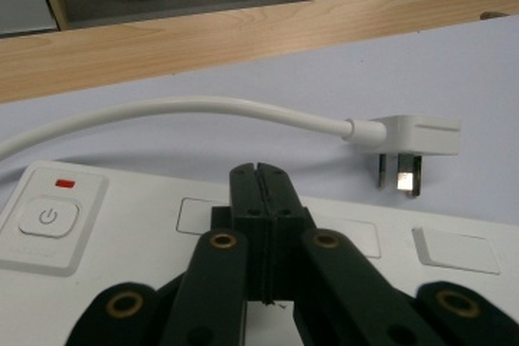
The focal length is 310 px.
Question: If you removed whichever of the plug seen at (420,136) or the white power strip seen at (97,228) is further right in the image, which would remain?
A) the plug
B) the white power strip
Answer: B) the white power strip

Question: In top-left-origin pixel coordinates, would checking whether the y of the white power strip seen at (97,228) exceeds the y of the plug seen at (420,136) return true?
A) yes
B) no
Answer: A) yes

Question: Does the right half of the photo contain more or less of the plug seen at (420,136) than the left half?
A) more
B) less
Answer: A) more

